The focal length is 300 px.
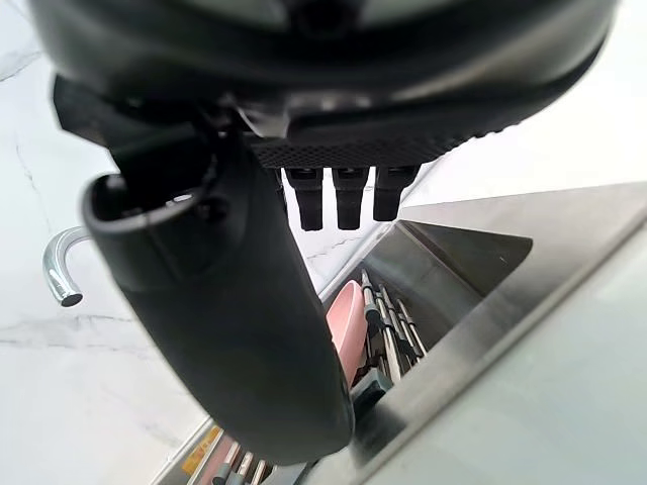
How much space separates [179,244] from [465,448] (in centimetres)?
7.0

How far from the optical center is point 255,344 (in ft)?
0.208

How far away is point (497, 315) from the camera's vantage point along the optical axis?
0.077 metres

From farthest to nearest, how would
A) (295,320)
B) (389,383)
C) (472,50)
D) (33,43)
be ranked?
(33,43) → (389,383) → (295,320) → (472,50)

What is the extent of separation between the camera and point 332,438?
3.49 inches

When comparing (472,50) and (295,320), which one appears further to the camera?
(295,320)

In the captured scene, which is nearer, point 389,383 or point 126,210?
point 126,210

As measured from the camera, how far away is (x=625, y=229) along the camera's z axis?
0.060 metres

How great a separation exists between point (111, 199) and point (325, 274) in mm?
549

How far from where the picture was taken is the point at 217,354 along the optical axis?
2.45 inches

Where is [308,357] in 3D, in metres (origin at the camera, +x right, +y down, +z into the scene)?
(-0.005, 0.026, 0.072)

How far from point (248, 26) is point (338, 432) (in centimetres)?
9.8

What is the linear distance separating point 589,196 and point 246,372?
93 millimetres

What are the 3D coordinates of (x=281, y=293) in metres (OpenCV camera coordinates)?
(-0.010, 0.009, 0.063)

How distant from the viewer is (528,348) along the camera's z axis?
0.062 m

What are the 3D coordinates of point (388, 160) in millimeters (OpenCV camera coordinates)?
(16, -23, 78)

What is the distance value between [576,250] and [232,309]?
0.245 feet

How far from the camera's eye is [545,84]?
5.4 centimetres

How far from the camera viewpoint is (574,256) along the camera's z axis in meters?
0.066

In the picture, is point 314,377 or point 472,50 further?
point 314,377

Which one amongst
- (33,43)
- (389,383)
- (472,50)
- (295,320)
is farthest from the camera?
(33,43)

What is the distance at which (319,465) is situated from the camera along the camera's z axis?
0.104 m
